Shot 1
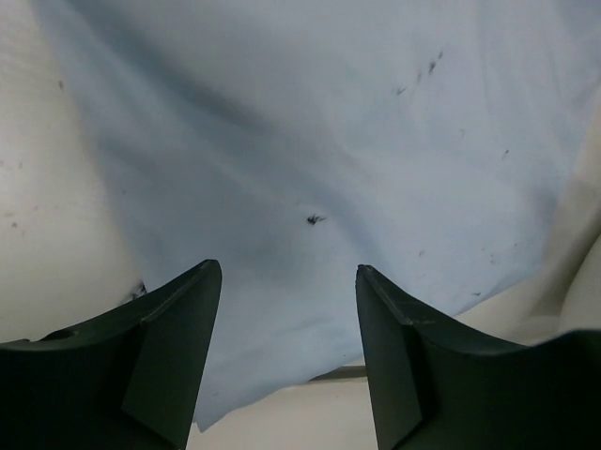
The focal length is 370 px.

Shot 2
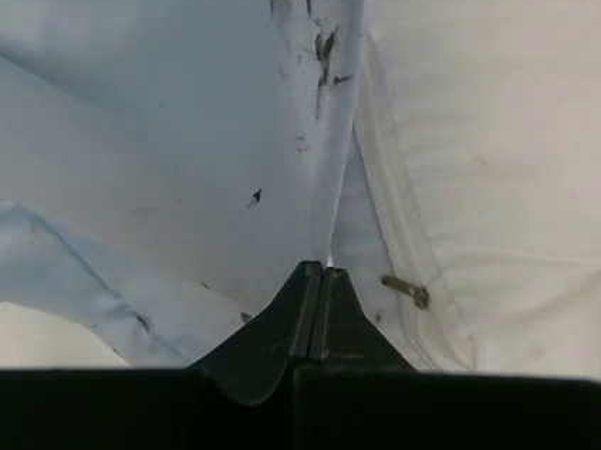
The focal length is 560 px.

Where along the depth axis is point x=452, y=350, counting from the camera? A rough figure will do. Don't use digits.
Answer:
Twenty centimetres.
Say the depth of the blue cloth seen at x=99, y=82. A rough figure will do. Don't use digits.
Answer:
Thirty-two centimetres.
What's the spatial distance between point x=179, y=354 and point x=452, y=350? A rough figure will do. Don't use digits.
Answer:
Twenty centimetres.
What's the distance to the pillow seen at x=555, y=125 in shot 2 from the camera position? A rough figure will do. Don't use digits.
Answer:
Nineteen centimetres.
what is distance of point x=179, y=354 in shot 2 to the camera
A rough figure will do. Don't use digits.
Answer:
Thirty-five centimetres.
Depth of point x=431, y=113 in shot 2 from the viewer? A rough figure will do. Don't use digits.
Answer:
Nineteen centimetres.
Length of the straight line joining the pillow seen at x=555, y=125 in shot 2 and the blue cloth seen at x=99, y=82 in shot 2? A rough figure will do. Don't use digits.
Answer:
Twenty-five centimetres.
